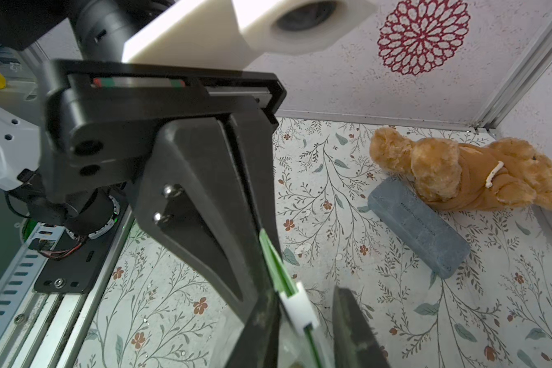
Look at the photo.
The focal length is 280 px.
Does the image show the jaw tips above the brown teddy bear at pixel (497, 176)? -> No.
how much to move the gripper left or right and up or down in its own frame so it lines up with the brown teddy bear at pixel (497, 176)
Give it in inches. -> In gripper coordinates, pointing the fingers straight at the brown teddy bear at pixel (497, 176) calls for a shift of 11.5in to the right and 5.5in down.
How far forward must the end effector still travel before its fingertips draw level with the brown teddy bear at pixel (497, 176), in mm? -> Something like 303mm.
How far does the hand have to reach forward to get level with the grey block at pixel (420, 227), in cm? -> Roughly 28.2cm.
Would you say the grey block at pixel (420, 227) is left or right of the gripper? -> Should be right.
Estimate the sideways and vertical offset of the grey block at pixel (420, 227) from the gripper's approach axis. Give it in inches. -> Aligning the claw with the grey block at pixel (420, 227) in the end effector's frame takes 7.1in to the right and 8.5in down.
